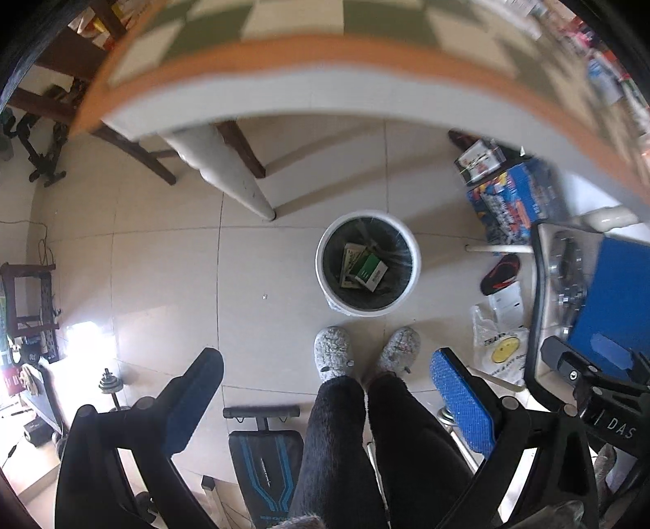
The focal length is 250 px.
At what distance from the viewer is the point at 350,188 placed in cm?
86.3

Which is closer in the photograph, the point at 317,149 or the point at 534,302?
the point at 534,302

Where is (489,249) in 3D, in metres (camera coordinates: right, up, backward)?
(0.546, 0.057, -0.704)

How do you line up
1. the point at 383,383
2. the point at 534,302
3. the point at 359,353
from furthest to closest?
the point at 359,353
the point at 383,383
the point at 534,302

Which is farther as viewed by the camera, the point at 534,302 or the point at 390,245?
the point at 390,245

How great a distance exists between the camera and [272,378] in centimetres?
82.9

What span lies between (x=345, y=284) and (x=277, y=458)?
0.69m

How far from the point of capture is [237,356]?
2.730 feet

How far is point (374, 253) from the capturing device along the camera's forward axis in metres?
0.78

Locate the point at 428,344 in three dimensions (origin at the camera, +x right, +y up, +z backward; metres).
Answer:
(0.384, -0.293, -0.840)

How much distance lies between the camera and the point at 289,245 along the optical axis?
0.85m

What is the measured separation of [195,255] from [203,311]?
0.21 metres

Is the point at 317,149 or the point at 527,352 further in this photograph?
the point at 317,149

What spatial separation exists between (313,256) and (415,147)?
1.955ft

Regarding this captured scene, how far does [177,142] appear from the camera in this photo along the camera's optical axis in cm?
26.7

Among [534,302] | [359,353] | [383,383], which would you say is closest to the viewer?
[534,302]

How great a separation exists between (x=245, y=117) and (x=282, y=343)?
0.91 meters

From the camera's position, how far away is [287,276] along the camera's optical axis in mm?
847

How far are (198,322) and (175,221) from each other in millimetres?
407

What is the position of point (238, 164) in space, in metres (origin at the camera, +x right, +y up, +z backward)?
(-0.166, 0.194, -0.436)

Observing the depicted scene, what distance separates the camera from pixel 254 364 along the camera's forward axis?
831 mm

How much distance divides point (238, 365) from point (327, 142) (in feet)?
2.93

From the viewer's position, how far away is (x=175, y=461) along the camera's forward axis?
2.603ft
